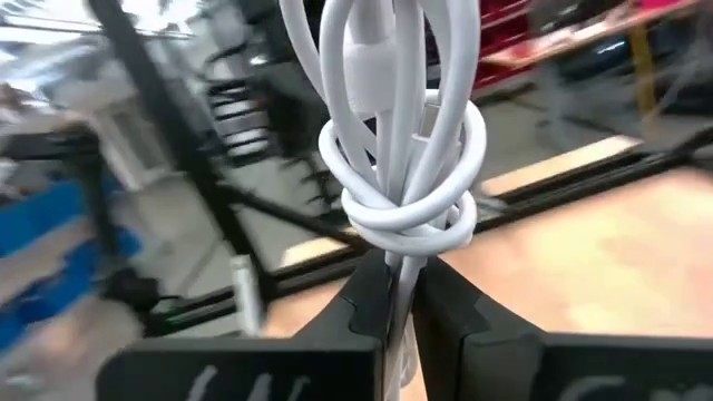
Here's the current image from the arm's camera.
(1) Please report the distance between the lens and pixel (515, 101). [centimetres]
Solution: 356.3
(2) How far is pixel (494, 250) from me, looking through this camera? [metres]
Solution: 0.532
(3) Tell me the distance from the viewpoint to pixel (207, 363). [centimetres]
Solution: 3.5
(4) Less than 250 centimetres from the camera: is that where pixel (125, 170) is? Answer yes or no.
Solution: no
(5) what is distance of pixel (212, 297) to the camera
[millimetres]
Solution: 684
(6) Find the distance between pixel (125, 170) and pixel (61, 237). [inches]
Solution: 54.3
